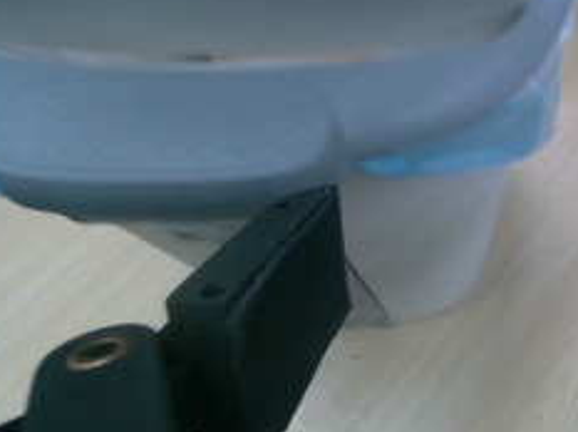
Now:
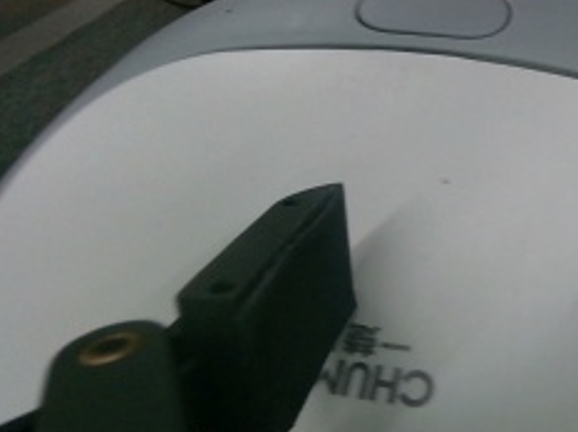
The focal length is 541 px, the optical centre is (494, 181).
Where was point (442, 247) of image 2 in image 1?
out of view
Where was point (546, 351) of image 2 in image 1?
out of view
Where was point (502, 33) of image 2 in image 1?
out of view
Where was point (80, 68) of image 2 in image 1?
out of view
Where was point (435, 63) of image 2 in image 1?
out of view
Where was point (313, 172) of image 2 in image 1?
out of view
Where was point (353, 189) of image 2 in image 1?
out of view
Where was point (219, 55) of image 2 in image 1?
out of view
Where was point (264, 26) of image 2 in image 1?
out of view
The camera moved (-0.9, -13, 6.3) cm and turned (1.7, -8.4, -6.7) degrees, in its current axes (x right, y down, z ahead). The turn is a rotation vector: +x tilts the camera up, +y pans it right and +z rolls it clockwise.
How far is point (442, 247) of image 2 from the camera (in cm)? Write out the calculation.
Match in image 1: out of view, so can't triangulate
Estimated depth ≈ 9.6 cm
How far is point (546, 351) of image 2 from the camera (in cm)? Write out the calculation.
Match in image 1: out of view, so can't triangulate
Estimated depth ≈ 8.9 cm
